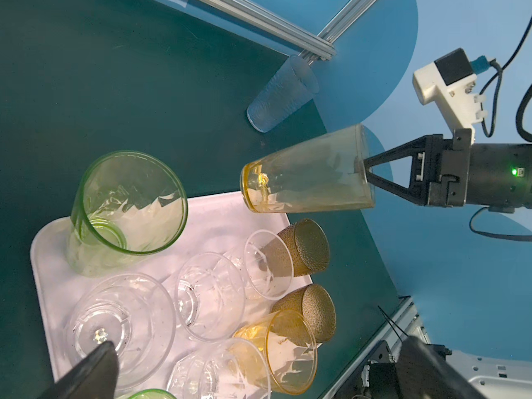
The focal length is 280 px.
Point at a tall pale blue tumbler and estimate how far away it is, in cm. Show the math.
Position in the image: (292, 87)
Edge pixels: (267, 83), (297, 109)
Span in the image = √((297 - 267)² + (109 - 83)²) = 40 px
Physical span ≈ 7.4 cm
Depth = focal length × physical span / span in the image = 280 × 7.4 / 40 = 51.8 cm
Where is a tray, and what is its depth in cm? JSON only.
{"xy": [220, 223], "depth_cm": 42.9}
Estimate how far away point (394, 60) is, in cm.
72.4
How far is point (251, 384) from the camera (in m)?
0.320
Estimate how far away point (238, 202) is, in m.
0.470
